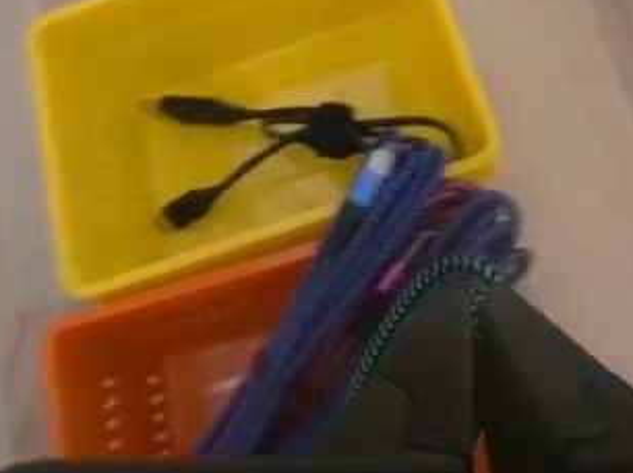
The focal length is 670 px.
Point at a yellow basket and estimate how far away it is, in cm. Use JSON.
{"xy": [303, 21], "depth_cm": 28.9}
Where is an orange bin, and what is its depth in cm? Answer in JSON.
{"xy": [147, 356], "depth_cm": 24.7}
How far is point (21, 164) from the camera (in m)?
0.318
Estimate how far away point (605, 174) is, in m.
0.282
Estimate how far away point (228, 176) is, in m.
0.268
